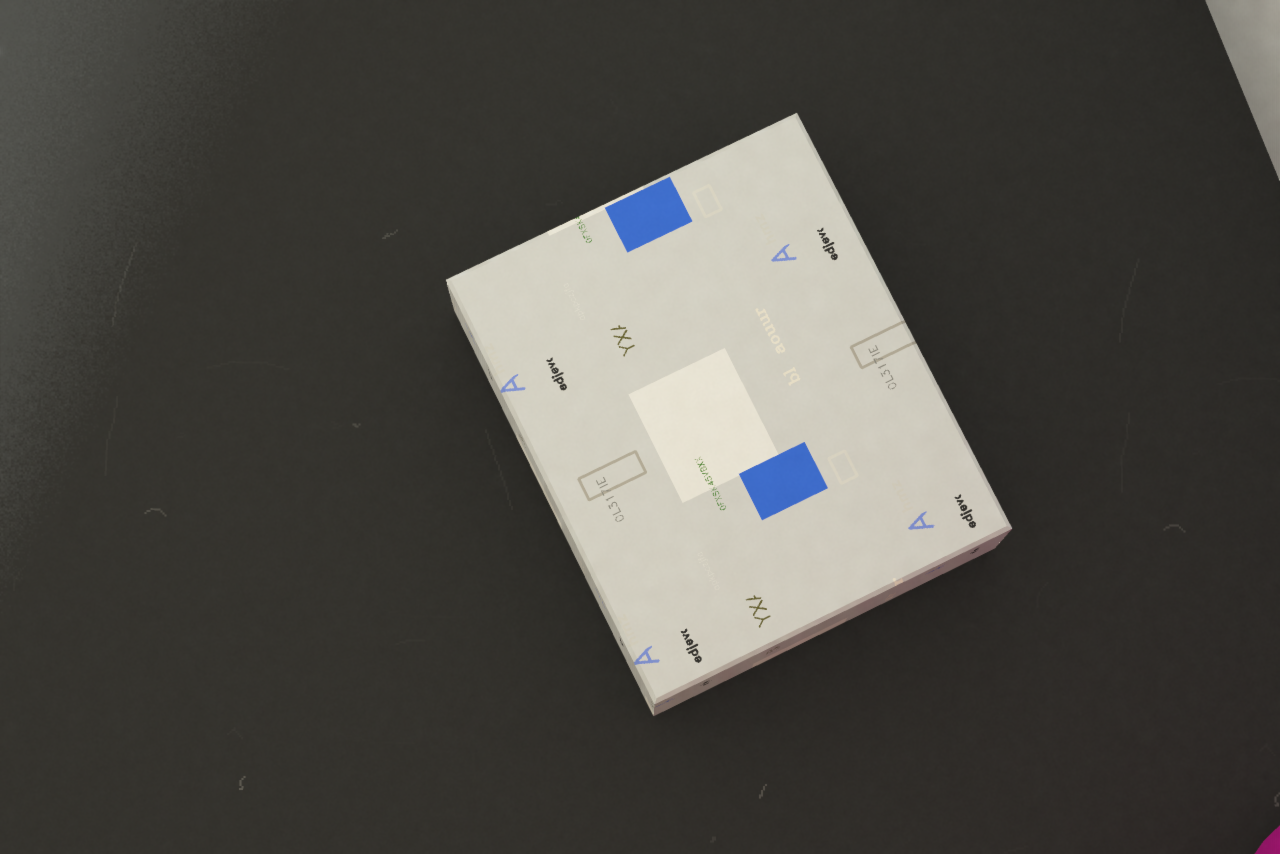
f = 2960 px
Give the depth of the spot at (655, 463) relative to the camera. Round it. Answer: About 21 inches
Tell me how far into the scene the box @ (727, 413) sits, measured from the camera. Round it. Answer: About 21 inches
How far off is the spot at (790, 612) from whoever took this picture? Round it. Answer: About 21 inches
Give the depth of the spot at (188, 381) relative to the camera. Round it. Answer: About 22 inches
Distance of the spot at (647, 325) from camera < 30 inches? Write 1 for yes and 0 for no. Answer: 1
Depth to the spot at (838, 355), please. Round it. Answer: About 21 inches
